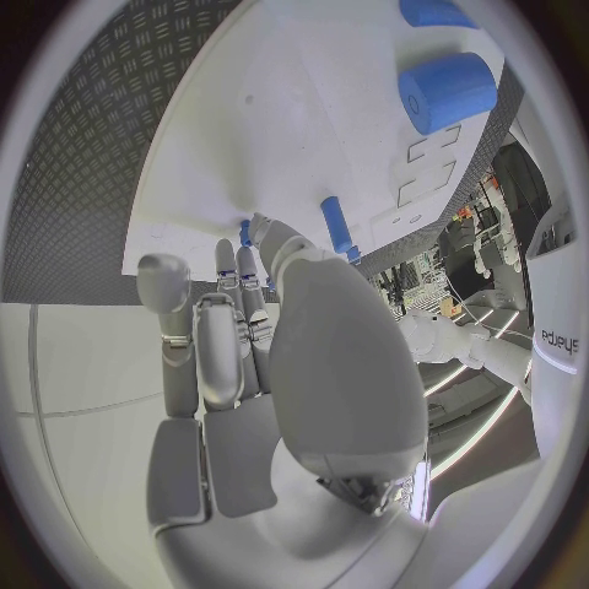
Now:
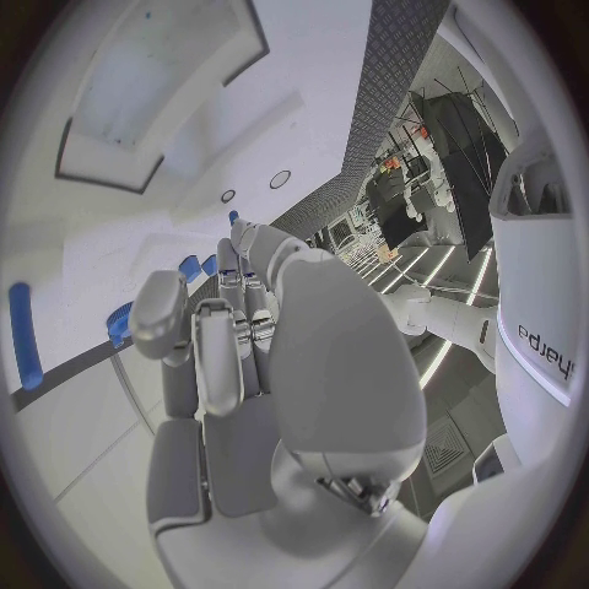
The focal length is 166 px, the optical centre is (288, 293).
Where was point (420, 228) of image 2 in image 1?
[487, 286]
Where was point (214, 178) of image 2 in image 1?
[399, 209]
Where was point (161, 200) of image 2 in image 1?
[381, 209]
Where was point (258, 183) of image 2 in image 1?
[406, 217]
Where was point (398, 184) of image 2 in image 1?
[468, 235]
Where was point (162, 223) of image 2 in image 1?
[369, 219]
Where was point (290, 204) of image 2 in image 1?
[406, 234]
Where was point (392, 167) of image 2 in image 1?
[464, 216]
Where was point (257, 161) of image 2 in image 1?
[413, 207]
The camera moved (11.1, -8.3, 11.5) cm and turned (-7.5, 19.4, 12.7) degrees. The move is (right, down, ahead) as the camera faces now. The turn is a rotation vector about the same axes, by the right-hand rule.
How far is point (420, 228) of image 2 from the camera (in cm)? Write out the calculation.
Same point in image 1: (487, 286)
Lens distortion: too large to triangulate
Depth ≈ 237.8 cm
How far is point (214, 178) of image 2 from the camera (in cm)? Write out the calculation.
Same point in image 1: (399, 209)
Lens distortion: too large to triangulate
Depth ≈ 9.6 cm
